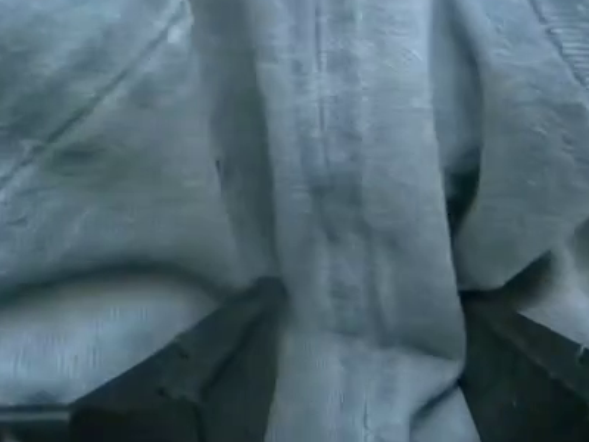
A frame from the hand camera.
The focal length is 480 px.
In terms of distance to the camera, between the spot at pixel (214, 423) and the spot at pixel (415, 223) the larger belongs to the spot at pixel (415, 223).
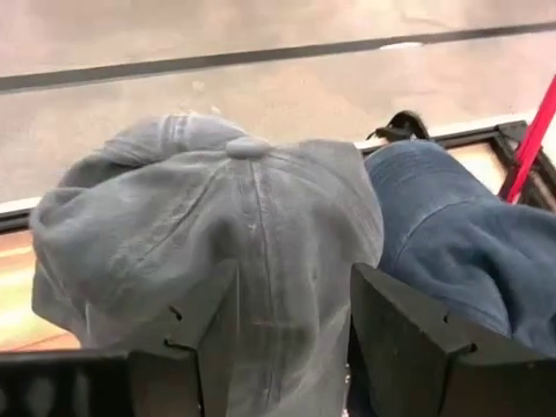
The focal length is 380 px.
In terms of distance to the camera, between the spot at pixel (227, 371) and the spot at pixel (400, 160) the larger belongs to the spot at pixel (400, 160).
